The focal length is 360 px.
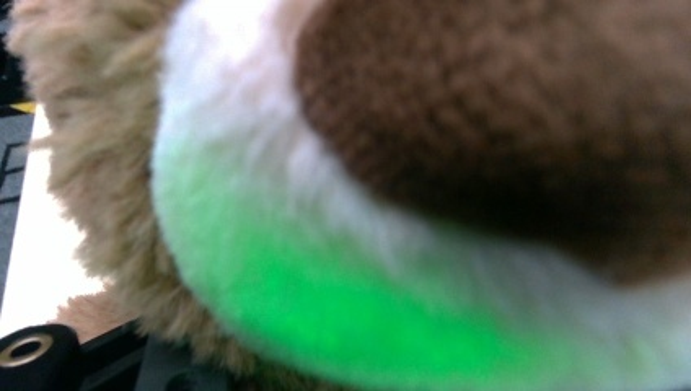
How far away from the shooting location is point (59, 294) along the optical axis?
0.692ft

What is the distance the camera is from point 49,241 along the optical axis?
227 mm

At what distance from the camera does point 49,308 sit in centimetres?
20.6

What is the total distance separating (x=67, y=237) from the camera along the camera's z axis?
0.230 metres

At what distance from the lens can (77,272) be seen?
0.715 feet
